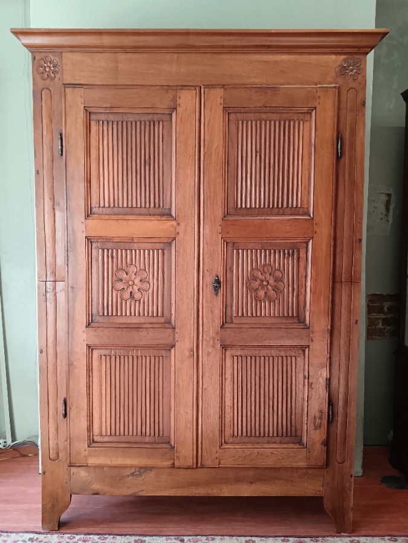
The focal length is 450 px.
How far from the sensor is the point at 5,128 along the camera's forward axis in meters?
2.86

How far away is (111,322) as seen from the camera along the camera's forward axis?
2107 mm

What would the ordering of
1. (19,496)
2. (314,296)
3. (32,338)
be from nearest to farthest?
(314,296)
(19,496)
(32,338)

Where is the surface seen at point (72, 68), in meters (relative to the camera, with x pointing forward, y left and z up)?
(2.00, 0.59, 0.91)

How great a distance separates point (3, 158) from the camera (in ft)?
9.45

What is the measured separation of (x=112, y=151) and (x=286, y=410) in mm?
1452

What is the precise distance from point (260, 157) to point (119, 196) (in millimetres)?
668

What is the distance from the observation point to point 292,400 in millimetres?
2113

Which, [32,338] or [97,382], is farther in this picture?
[32,338]

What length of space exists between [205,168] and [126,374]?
103 cm

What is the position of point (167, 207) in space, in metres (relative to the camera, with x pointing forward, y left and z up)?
(2.07, 0.17, 0.30)

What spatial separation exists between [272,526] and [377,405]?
123 centimetres

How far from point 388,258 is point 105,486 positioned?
86.7 inches

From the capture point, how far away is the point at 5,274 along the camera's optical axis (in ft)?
9.64

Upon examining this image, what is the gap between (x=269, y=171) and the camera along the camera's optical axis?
2047 mm

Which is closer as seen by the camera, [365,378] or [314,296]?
[314,296]

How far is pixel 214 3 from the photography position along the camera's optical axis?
8.31 feet

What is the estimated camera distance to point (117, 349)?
2111 mm

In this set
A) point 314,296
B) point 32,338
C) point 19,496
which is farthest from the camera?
point 32,338

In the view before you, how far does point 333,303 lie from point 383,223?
1151mm

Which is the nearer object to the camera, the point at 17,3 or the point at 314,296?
the point at 314,296

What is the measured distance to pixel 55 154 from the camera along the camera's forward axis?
2.04 meters

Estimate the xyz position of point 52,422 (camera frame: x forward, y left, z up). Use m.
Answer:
(2.11, 0.71, -0.71)
